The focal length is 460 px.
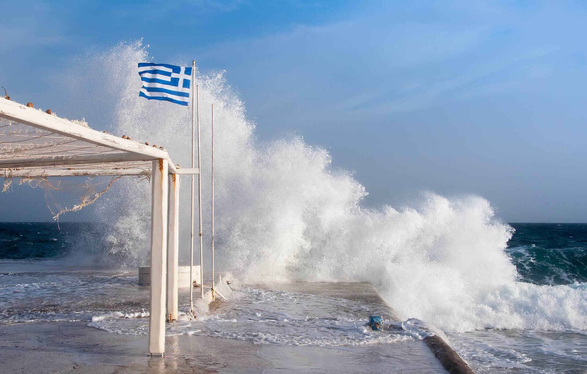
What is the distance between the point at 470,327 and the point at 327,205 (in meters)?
9.03

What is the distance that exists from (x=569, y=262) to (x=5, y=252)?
41.6m

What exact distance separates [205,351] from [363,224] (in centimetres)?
1271

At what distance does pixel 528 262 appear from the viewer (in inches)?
963

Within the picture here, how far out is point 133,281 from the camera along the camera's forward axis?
41.8ft

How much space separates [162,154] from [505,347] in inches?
283

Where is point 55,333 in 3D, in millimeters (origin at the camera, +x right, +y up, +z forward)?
(-3510, -2159, 6711)

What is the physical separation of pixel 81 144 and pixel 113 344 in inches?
106

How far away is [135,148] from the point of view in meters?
4.98

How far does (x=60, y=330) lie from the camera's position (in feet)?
22.7

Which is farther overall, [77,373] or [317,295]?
[317,295]

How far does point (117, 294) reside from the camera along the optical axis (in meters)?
10.5

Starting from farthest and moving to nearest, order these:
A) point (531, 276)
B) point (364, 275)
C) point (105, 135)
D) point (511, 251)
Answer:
1. point (511, 251)
2. point (531, 276)
3. point (364, 275)
4. point (105, 135)

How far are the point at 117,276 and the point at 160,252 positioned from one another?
9907 millimetres

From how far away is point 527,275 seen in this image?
21.7 meters

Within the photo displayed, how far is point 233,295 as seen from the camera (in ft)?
36.2

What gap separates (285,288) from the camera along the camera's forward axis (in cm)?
1264

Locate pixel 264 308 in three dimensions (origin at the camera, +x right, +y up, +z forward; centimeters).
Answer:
(-58, -248, 927)

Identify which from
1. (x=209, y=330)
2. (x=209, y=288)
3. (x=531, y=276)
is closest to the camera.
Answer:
(x=209, y=330)

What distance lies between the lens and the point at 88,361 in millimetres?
5215

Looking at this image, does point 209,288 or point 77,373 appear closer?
point 77,373

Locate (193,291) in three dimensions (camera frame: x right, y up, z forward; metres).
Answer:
(-2.33, -2.43, 10.59)

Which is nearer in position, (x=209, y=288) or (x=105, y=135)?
(x=105, y=135)
